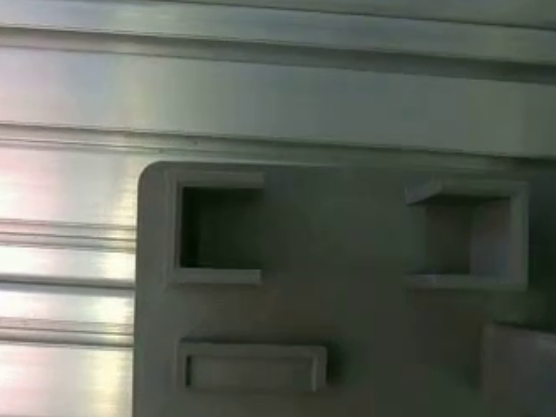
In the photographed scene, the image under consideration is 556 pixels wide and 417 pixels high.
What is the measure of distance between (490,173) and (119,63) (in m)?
0.159

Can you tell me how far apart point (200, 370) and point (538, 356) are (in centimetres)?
12.1

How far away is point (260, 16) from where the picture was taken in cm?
28.3

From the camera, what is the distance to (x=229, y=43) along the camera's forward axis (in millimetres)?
281

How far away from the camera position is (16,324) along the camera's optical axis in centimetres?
26.5

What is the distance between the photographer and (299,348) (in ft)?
0.839

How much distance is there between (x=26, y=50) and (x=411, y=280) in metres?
0.181

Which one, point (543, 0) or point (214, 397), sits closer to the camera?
point (214, 397)

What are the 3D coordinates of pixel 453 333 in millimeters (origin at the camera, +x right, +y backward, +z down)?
(71, -273, 51)

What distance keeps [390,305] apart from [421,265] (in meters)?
0.020

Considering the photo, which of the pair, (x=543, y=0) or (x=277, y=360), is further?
(x=543, y=0)

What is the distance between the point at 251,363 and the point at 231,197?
0.216 feet

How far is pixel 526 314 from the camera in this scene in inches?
10.90

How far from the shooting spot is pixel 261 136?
27.8cm

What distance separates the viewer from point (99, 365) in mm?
264

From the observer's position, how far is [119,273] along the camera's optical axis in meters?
0.269

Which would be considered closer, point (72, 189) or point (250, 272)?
point (250, 272)

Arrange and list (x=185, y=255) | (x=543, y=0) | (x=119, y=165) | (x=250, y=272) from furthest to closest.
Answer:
1. (x=543, y=0)
2. (x=119, y=165)
3. (x=185, y=255)
4. (x=250, y=272)

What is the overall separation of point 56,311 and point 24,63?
0.102 meters

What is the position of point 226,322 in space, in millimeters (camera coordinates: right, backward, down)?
(-21, -264, 46)

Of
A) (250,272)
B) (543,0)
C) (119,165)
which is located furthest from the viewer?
(543,0)

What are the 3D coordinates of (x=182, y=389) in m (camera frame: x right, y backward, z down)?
(-0.037, -0.253, 0.070)

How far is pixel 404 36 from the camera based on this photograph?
28.8 cm
